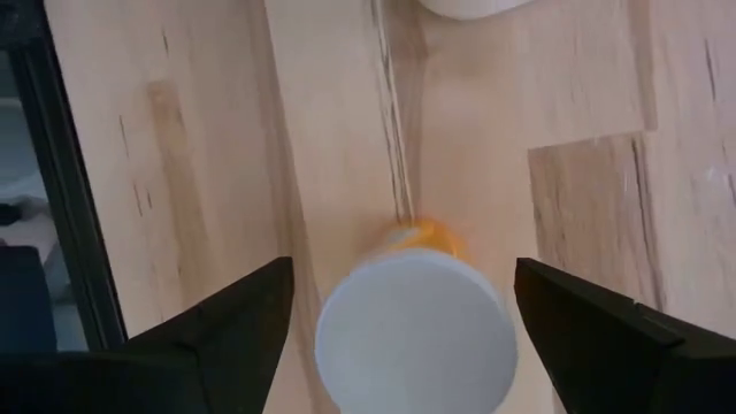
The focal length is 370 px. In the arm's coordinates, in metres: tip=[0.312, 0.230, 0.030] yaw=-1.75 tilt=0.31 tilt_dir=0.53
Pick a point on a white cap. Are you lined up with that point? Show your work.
White cap: pixel (415, 334)
Where the gripper would land: (409, 271)
Error right in the picture ≈ 0.004 m
Error up in the picture ≈ -0.002 m
Picture right, in the arm's axes = (cos(yaw), sin(yaw)) = (cos(-1.75), sin(-1.75)) = (-0.178, -0.984)
Picture up, in the arm's axes = (-sin(yaw), cos(yaw)) = (0.984, -0.178)
Move = error right × picture right + error up × picture up = 0.004 × (-0.178, -0.984) + (-0.002) × (0.984, -0.178) = (-0.003, -0.004) m
Goal = tip + move = (0.312, 0.230) + (-0.003, -0.004) = (0.309, 0.226) m
Distance to move = √((-0.003)² + (-0.004)²) = 0.005 m
Lined up (within 0.02 m)? 0.005 < 0.02, so yes
